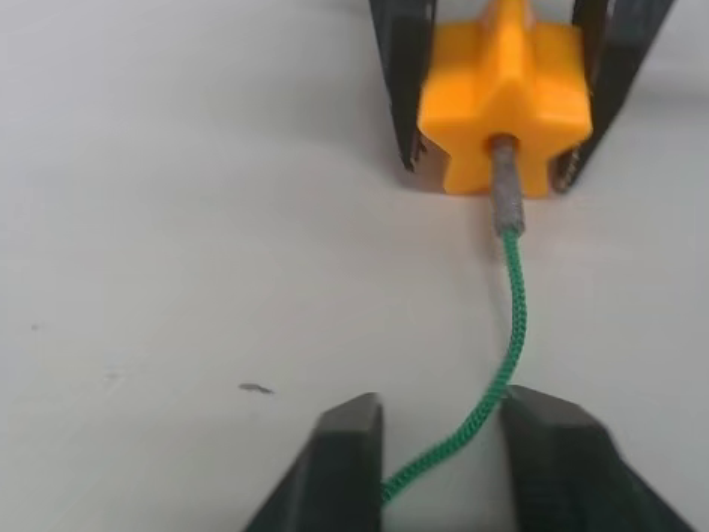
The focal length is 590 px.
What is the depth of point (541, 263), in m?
0.119
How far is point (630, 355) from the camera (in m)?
0.109
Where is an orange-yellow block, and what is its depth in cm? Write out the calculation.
Position in the image: (506, 74)
Endpoints: (422, 96), (588, 96)
Apparent size = 588 - 422 = 166 px
Actual size ≈ 3.1 cm
Depth = focal length · actual size / apparent size = 590 · 3.1 / 166 = 11.0 cm
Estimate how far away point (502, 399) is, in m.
0.102
